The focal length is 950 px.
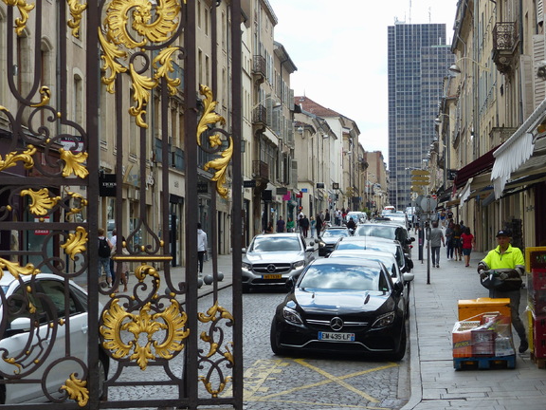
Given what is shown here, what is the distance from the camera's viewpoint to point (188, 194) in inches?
254

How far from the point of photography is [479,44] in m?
61.3

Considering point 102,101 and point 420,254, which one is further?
point 420,254

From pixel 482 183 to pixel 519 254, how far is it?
5.47 metres

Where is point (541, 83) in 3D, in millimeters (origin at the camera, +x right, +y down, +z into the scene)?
(6957, -3154, 24387)

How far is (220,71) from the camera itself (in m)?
42.4

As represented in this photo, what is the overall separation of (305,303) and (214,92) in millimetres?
8665

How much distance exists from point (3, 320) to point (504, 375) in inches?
311

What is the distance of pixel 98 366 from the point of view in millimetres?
6347

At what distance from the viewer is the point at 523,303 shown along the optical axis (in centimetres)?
2238

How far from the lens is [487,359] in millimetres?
12887

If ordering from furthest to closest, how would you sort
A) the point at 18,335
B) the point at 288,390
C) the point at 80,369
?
the point at 288,390
the point at 80,369
the point at 18,335

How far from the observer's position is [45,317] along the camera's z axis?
9.38 metres

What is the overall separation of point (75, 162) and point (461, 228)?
40734mm

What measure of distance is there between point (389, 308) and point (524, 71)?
1425 cm

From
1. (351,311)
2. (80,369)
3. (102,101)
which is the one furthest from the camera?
(102,101)

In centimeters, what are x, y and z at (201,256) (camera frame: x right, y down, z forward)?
(-243, 176, 3216)

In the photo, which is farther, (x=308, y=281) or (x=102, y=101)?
(x=102, y=101)

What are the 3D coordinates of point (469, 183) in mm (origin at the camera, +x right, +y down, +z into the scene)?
(4045, -439, 19390)

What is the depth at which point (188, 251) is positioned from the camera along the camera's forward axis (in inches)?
251

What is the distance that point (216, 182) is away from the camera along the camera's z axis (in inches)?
255

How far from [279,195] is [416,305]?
50433 mm

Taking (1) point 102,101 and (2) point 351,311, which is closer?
(2) point 351,311
